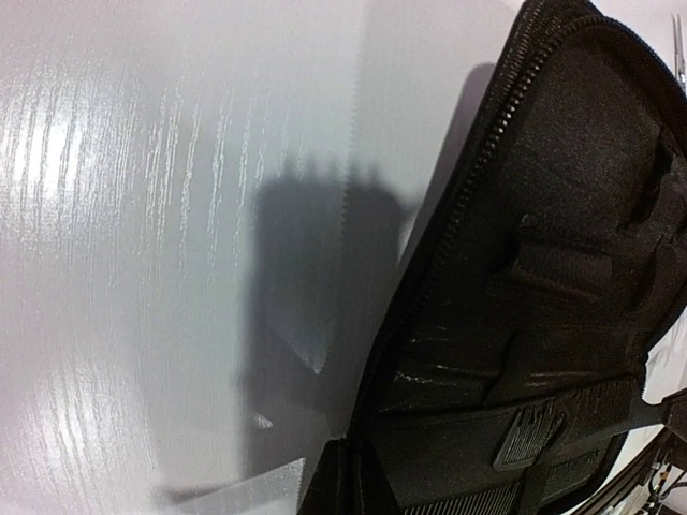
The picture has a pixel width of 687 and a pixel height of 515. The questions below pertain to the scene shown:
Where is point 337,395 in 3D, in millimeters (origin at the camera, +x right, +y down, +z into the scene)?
(1, 38, 99)

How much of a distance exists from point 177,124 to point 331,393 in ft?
0.261

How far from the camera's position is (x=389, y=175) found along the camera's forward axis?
0.096 metres

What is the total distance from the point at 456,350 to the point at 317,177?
0.064 m

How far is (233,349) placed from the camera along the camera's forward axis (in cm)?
8.6

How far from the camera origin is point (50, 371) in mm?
69

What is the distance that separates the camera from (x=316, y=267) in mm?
91

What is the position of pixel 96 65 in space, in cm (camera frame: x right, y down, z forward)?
(-5.4, -4.4, 6.3)

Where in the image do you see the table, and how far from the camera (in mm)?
[129, 214], 72 mm

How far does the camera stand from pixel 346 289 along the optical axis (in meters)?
0.096

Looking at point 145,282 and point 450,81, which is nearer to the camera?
point 145,282

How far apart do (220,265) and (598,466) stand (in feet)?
0.840

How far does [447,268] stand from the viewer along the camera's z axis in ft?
0.314

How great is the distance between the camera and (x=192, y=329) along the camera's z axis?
0.082m

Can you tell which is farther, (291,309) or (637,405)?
(637,405)

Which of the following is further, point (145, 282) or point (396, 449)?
point (396, 449)

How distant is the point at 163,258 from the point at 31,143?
4.3 cm

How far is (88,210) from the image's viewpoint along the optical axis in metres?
0.069
